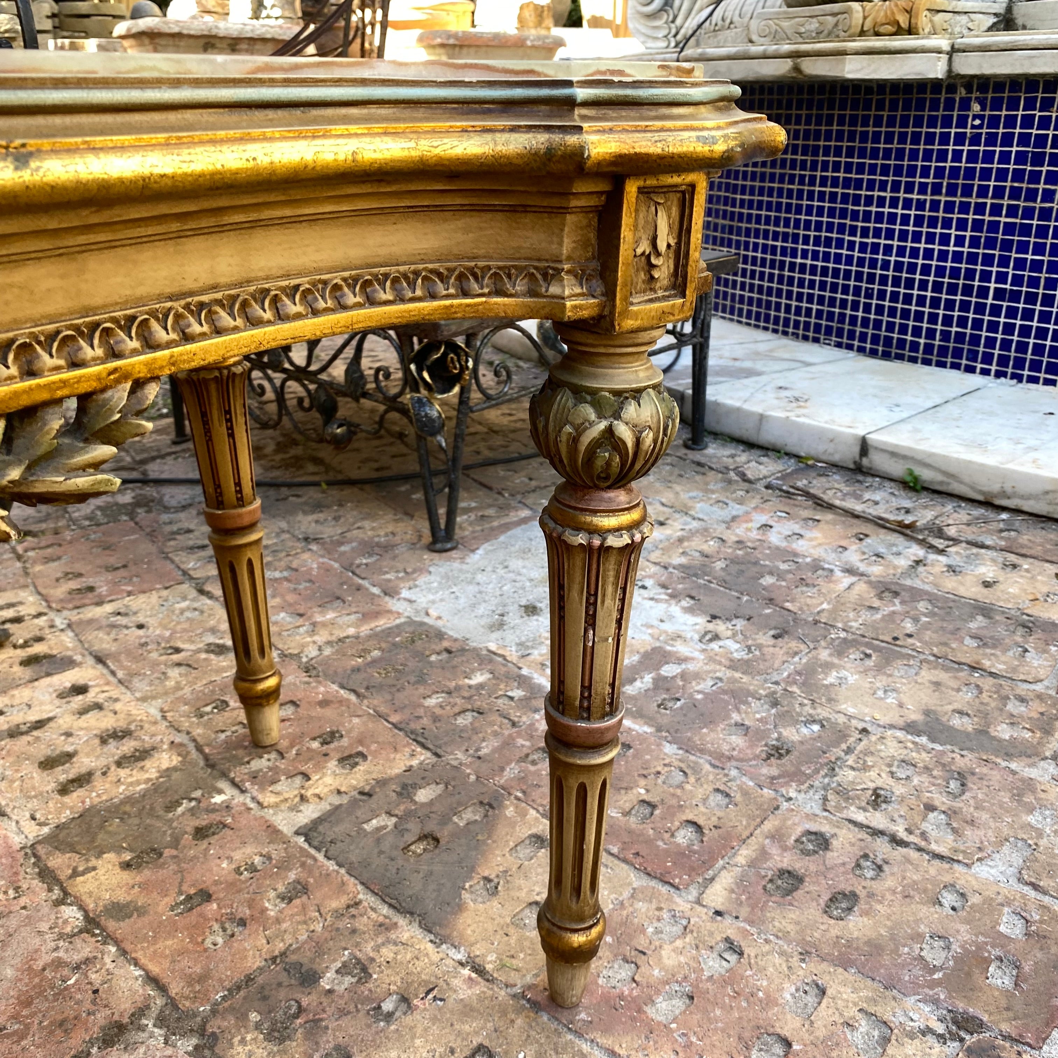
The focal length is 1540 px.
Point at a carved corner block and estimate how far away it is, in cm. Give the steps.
Position in the image: (652, 249)
Edges: (637, 329), (667, 175)
Size in the image = √((667 - 637)² + (329 - 175)²) = 157 px
Real size ≈ 9.5 cm
Distance = focal length · real size / size in the image = 1540 · 9.5 / 157 = 93.2 cm
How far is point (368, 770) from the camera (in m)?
1.312
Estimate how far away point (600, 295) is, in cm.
92.4
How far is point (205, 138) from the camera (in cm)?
80.2
